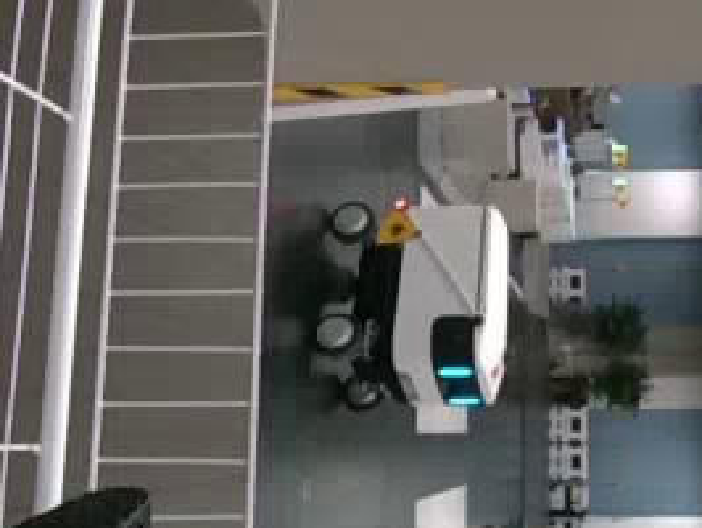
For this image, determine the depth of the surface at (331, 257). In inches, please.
171.2 inches
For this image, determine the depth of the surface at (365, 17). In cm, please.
199.0 centimeters
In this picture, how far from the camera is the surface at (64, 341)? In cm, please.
55.8 centimeters
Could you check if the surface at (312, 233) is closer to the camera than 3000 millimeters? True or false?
False
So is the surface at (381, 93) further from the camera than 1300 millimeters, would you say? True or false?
True
